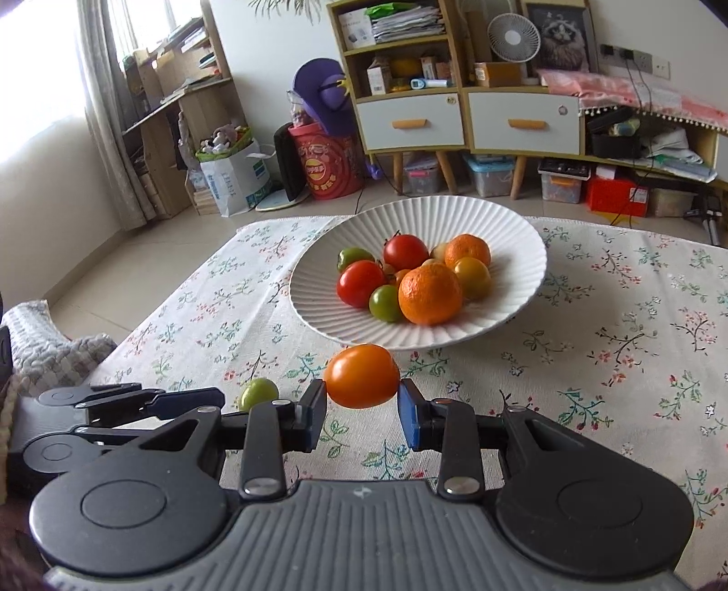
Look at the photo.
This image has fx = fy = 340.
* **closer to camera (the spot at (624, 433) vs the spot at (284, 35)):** The spot at (624, 433).
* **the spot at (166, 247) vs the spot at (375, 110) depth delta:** 541 millimetres.
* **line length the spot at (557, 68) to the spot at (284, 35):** 1148 millimetres.
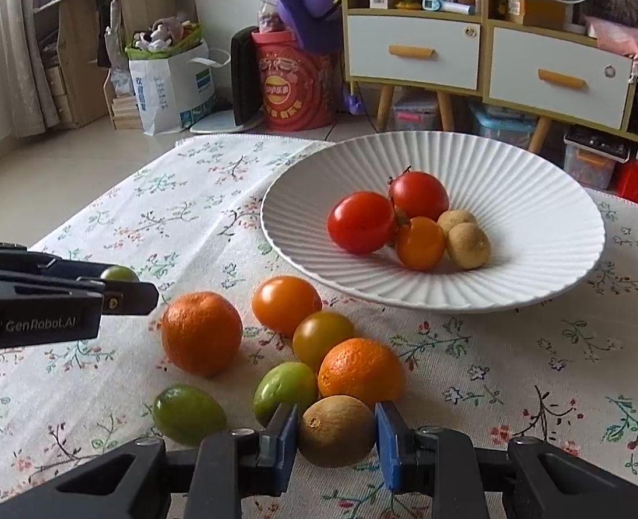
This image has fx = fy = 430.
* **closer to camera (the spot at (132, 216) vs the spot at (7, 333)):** The spot at (7, 333).
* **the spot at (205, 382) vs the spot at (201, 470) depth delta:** 138 millimetres.
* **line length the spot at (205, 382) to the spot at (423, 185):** 181 millimetres.
